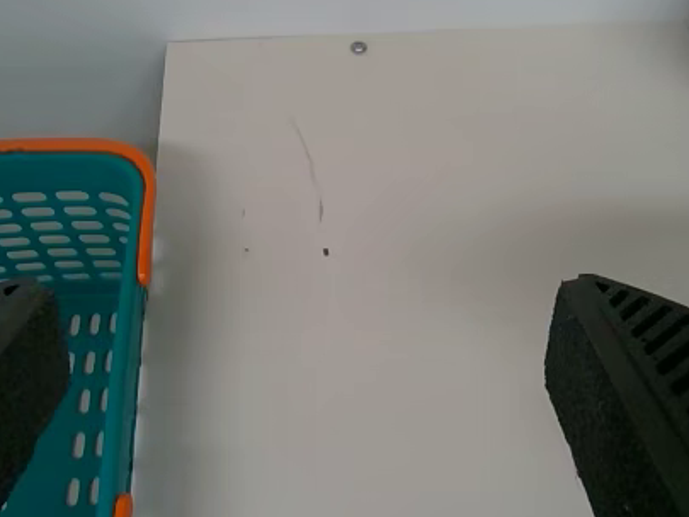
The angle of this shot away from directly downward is 29 deg.
